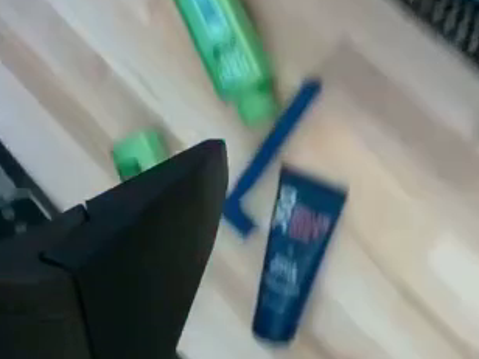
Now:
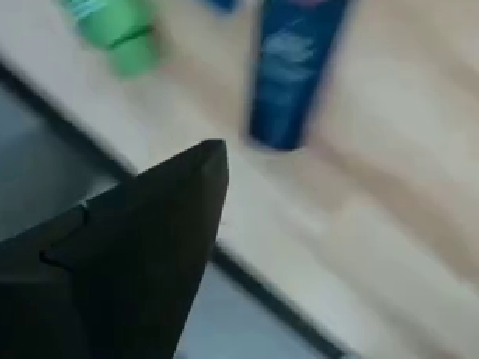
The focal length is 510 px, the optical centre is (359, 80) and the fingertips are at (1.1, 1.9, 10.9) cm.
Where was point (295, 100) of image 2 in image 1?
[288, 310]
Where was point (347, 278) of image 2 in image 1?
out of view
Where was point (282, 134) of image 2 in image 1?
[278, 333]
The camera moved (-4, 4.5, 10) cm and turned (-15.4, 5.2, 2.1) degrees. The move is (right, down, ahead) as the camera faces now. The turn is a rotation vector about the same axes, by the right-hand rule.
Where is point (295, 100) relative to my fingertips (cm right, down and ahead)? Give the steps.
In image 1: (288, 310)
Lens distortion: small
Without the rotation = (288, 310) rotated by (15.4, -5.2, -2.1) degrees = (253, 165)
Disparity in y = 165 − 100 = 65 px
Pixels from centre = 165 − 80 = 85 px
Depth = (focal length × move down − pixels from centre × move ahead) / disparity = (510 × 4.5 − 85 × 10) / 65 = (2295 − 850) / 65 = 1445 / 65 = 22.2 cm
Right of the camera = (x − centre x) × depth / focal length = (295 − 359) × 22.2 / 510 = -2.8 cm
Down from the camera = (y − centre y) × depth / focal length = (100 − 80) × 22.2 / 510 = 0.9 cm
Offset = (right, down, depth) − fingertips = (-2.8, 0.9, 22.2) − (1.1, 1.9, 10.9) = (-3.9, -1.0, 11.3) cm
Between the fingers? no
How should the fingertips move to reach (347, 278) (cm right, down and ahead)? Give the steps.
In image 1: out of view, so can't triangulate
Depth by eye ≈ 28.0 cm
Right of the camera = (x − centre x) × depth / focal length = (347 − 359) × 28.0 / 510 = -0.7 cm
Down from the camera = (y − centre y) × depth / focal length = (278 − 80) × 28.0 / 510 = 10.9 cm
Offset = (right, down, depth) − fingertips = (-0.7, 10.9, 28.0) − (1.1, 1.9, 10.9) = (-1.8, 9.0, 17.1) cm
Between the fingers? no
